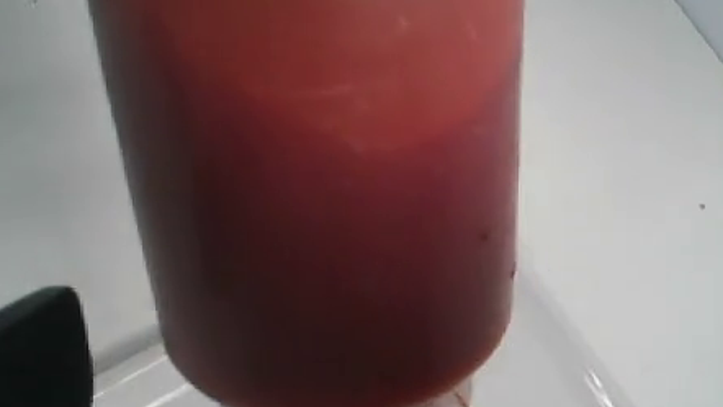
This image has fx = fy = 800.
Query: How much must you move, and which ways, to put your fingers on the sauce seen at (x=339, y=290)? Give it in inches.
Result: left: 0.4, up: 1.0, back: 0.6
